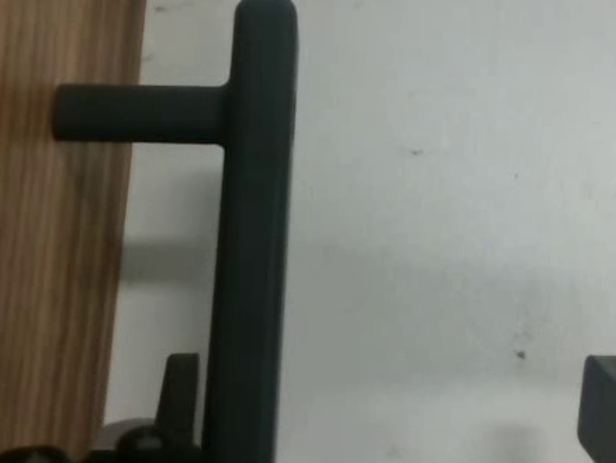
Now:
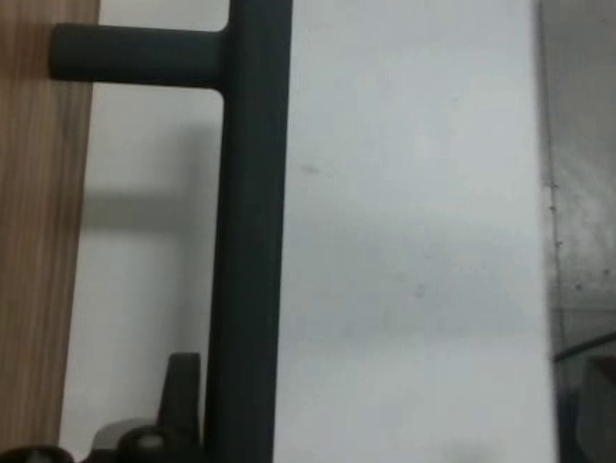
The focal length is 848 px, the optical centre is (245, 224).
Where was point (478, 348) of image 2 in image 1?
out of view
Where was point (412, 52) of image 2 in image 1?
out of view
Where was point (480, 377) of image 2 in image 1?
out of view
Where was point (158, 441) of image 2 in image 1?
on the gripper
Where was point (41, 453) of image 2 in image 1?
on the gripper
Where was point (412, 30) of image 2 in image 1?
out of view
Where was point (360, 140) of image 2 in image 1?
out of view
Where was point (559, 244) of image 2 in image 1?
out of view
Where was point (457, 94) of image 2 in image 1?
out of view
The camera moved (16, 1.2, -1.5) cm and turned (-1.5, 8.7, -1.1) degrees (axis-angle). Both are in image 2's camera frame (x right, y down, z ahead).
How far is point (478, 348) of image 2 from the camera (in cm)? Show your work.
In image 1: out of view, so can't triangulate
Depth ≈ 25.8 cm
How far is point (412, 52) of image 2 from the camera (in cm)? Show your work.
In image 1: out of view, so can't triangulate
Depth ≈ 27.7 cm
